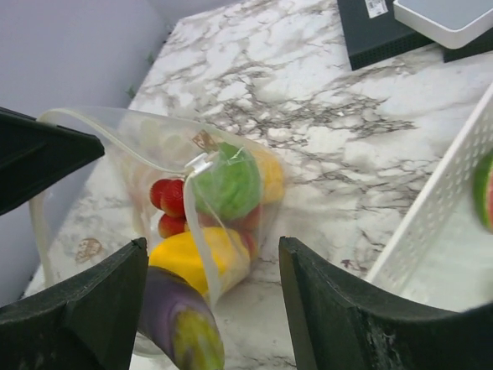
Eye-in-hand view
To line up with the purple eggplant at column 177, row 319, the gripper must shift left.
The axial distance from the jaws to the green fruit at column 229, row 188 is 10 cm.
